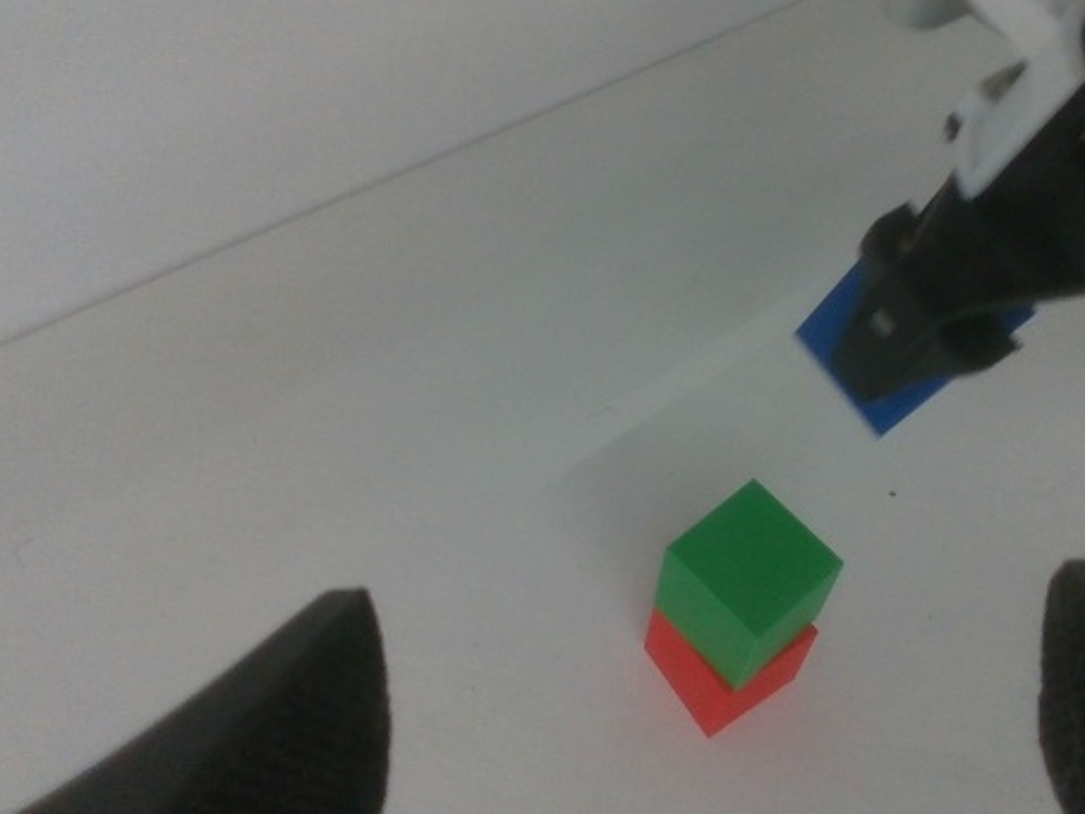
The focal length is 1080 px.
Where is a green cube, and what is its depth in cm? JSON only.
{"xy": [750, 570], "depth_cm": 40.4}
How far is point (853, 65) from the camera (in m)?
0.795
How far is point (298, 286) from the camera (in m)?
0.610
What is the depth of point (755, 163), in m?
0.716
